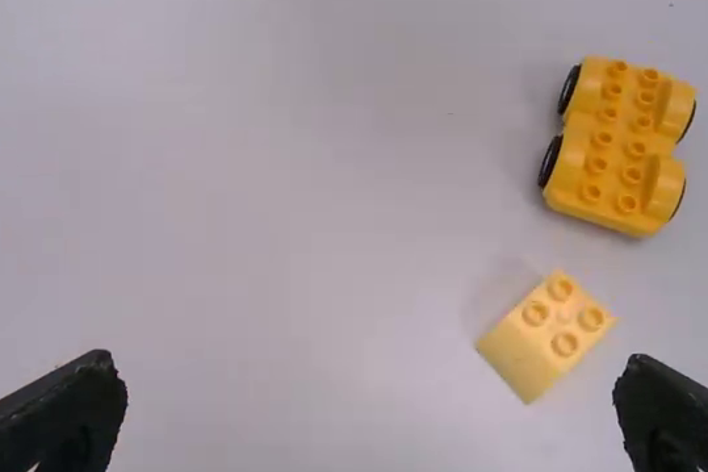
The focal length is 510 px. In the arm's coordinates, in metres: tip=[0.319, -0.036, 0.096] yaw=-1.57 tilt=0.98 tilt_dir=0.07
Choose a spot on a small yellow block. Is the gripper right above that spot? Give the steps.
Small yellow block: at (558, 322)
Going straight down, the gripper lands at: (397, 442)
Error right in the image ≈ 0.069 m
Error up in the image ≈ 0.043 m
Image right, in the arm's axes = (cos(yaw), sin(yaw)) = (cos(-1.57), sin(-1.57)) = (0.001, -1.000)
Image up, in the arm's axes = (-sin(yaw), cos(yaw)) = (1.000, 0.001)
Move = error right × image right + error up × image up = 0.069 × (0.001, -1.000) + 0.043 × (1.000, 0.001) = (0.043, -0.069) m
Target = tip + move = (0.319, -0.036) + (0.043, -0.069) = (0.362, -0.105) m
Length of the move = √(0.043² + (-0.069)²) = 0.081 m
Lined up (within 0.02 m)? 0.081 ≥ 0.02, so no
